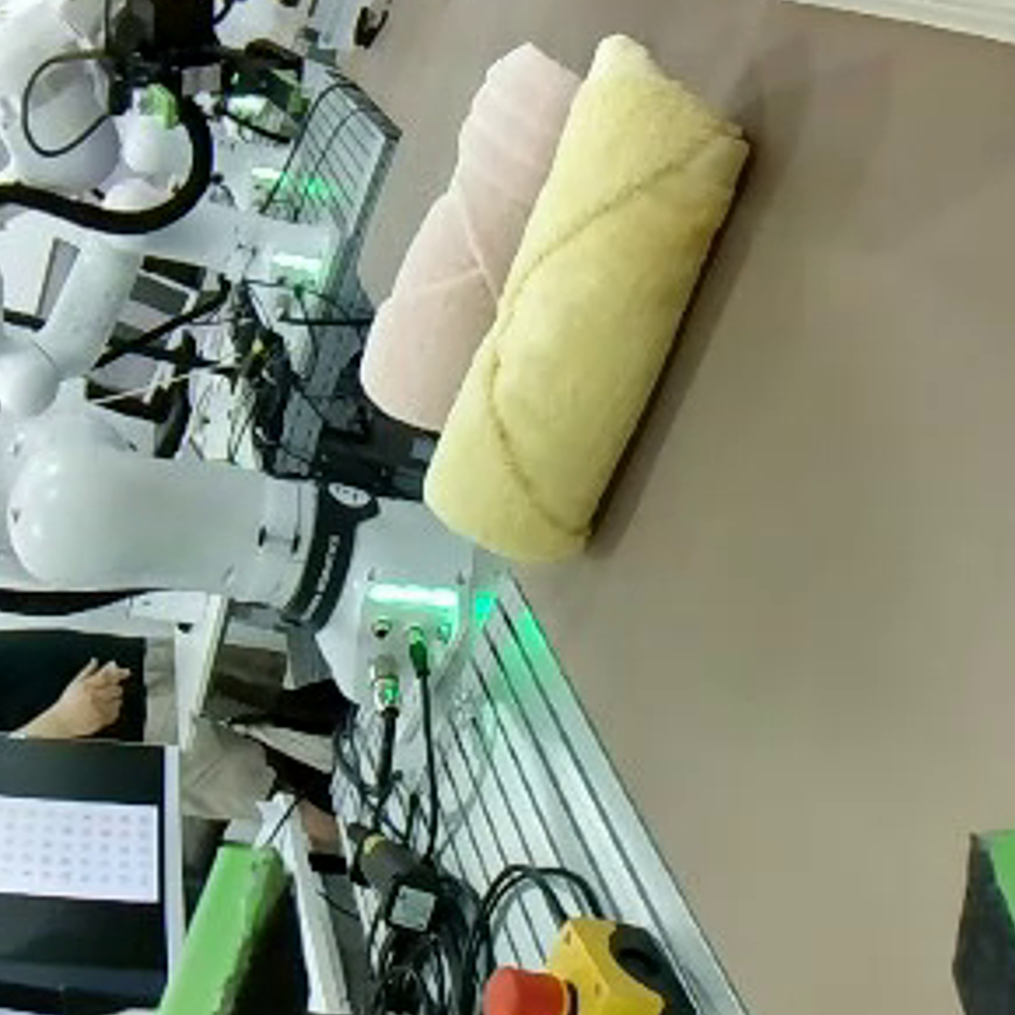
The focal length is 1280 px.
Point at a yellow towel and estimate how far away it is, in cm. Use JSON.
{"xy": [638, 187], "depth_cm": 50.1}
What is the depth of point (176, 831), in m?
1.341
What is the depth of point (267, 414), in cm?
227.5
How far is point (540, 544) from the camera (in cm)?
56.7
